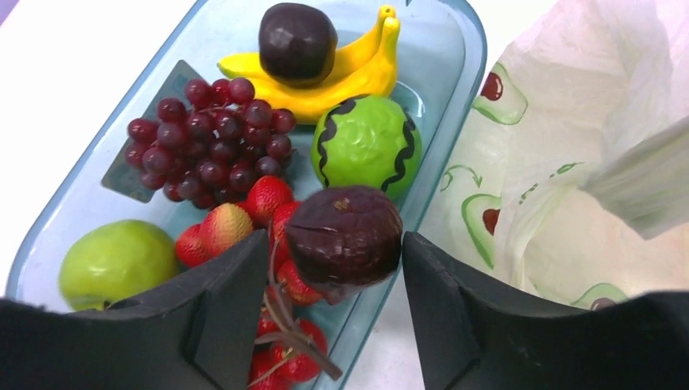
Q: With the origin at the dark plum and x increasing to the left in the image, is the green apple's x coordinate negative or positive?
A: positive
Q: For which would a laser rangefinder at the camera measure a longer light flight time: the striped green ball or the dark plum?
A: the striped green ball
Q: Suppose a depth-based mist overlay is applied to the picture. Which of the strawberries or the dark plum would be hidden more by the mist?
A: the strawberries
Q: Which side of the green apple is its near side to the gripper, right or left, as the camera sees it?
A: right
Q: After giving the photo a quarter turn to the left, is the gripper below or above the strawberries?
A: above
Q: Would moving the strawberries rightward in the camera view bring it horizontally closer to the striped green ball?
A: yes
